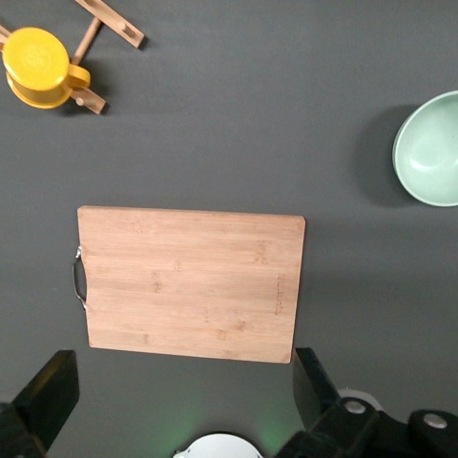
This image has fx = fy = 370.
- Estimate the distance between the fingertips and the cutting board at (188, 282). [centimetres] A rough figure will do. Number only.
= 40
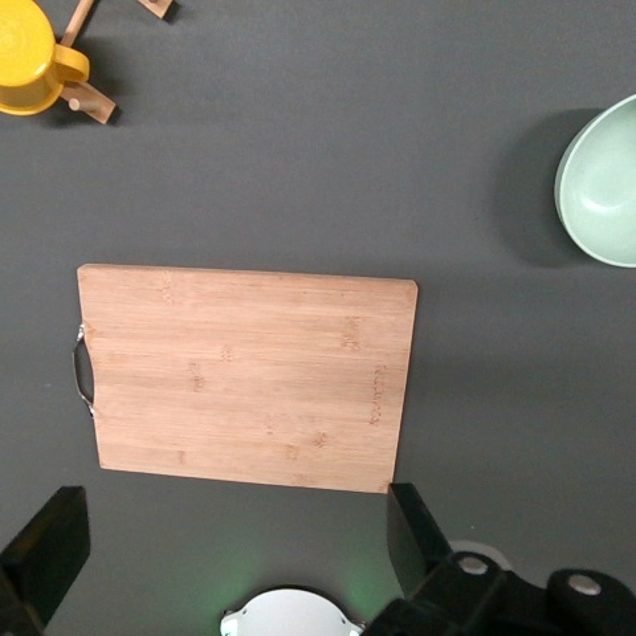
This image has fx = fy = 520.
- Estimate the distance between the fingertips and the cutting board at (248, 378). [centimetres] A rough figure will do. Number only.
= 36
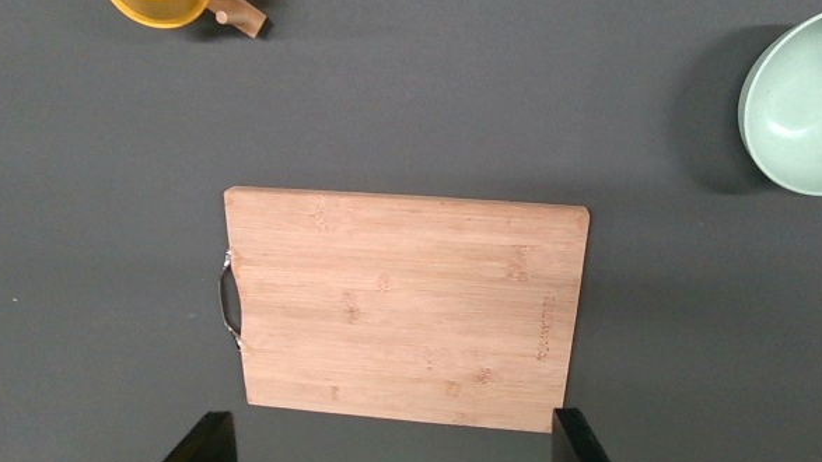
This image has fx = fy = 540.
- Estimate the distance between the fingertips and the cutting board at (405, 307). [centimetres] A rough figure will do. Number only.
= 36
